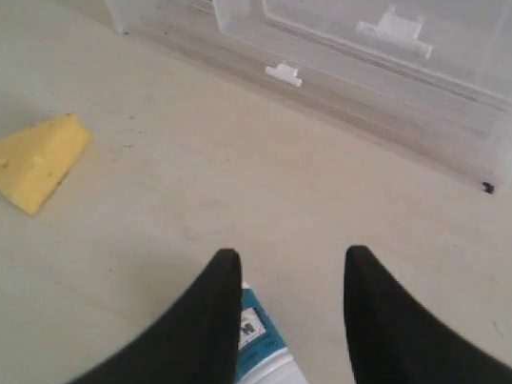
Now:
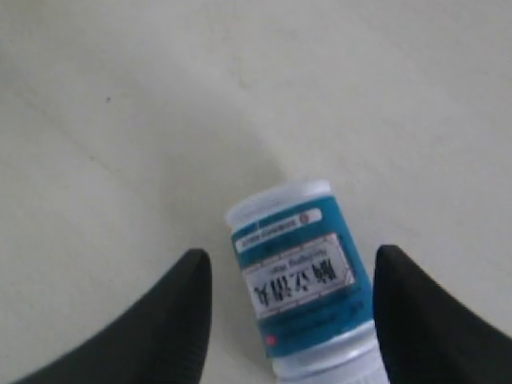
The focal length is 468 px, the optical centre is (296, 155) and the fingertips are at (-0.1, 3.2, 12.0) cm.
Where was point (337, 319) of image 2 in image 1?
[259, 353]
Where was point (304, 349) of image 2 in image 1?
[244, 374]
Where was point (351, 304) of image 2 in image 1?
[266, 343]
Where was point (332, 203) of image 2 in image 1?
[248, 292]
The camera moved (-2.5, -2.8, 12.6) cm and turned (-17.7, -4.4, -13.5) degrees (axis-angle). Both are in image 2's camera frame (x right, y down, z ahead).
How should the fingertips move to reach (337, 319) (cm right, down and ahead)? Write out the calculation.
In image 1: (259, 353)
Lens distortion: small
Corrected for the turn = (259, 353) rotated by (17.7, 4.4, 13.5) degrees = (271, 190)
Disparity in y = 190 - 319 = -129 px
Pixels from centre = 190 - 155 = 35 px
Depth = (focal length * move down - pixels from centre * move ahead) / disparity = (468 * (-2.8) - 35 * 12.6) / (-129) = (-1310.4 - 441) / (-129) = -1751.4 / (-129) = 13.6 cm
Right of the camera = (x - centre x) * depth / focal length = (337 - 296) * 13.6 / 468 = 1.2 cm
Down from the camera = (y - centre y) * depth / focal length = (319 - 155) * 13.6 / 468 = 4.8 cm
From the fingertips = (right, down, depth) - fingertips = (1.2, 4.8, 13.6) - (-0.1, 3.2, 12.0) = (1.3, 1.6, 1.6) cm
Would the fingertips close on that exact spot? no
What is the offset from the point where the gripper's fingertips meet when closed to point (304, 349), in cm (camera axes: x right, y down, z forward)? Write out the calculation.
In image 1: (244, 374)
Lens distortion: small
Corrected for the turn = (244, 374) rotated by (17.7, 4.4, 13.5) degrees = (254, 204)
Disparity in y = 204 - 349 = -145 px
Pixels from centre = 204 - 155 = 49 px
Depth = (focal length * move down - pixels from centre * move ahead) / disparity = (468 * (-2.8) - 49 * 12.6) / (-145) = (-1310.4 - 617.4) / (-145) = -1927.8 / (-145) = 13.3 cm
Right of the camera = (x - centre x) * depth / focal length = (304 - 296) * 13.3 / 468 = 0.2 cm
Down from the camera = (y - centre y) * depth / focal length = (349 - 155) * 13.3 / 468 = 5.5 cm
From the fingertips = (right, down, depth) - fingertips = (0.2, 5.5, 13.3) - (-0.1, 3.2, 12.0) = (0.3, 2.3, 1.3) cm
Would the fingertips close on that exact spot? no
